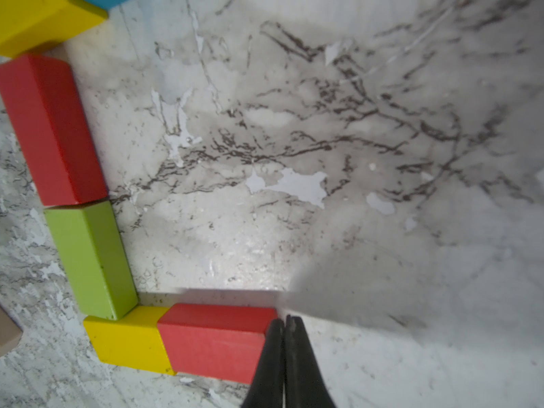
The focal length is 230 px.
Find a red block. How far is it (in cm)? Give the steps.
Location: (34, 81)
Edges: (19, 142), (85, 118)
Span in pixels = √((85 − 19)² + (142 − 118)²) = 70 px
Real span ≈ 3.1 cm
Depth = focal length × real span ÷ span in pixels = 230 × 3.1 ÷ 70 = 10.2 cm
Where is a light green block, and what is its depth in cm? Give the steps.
Location: (82, 225)
Edges: (76, 205), (110, 319)
Span in pixels = √((110 − 76)² + (319 − 205)²) = 119 px
Real span ≈ 6.0 cm
Depth = focal length × real span ÷ span in pixels = 230 × 6.0 ÷ 119 = 11.6 cm
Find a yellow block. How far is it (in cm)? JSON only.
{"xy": [127, 343], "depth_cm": 12.7}
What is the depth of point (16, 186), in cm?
14.5
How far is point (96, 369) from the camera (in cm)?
17.8
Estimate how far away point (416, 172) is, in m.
0.077
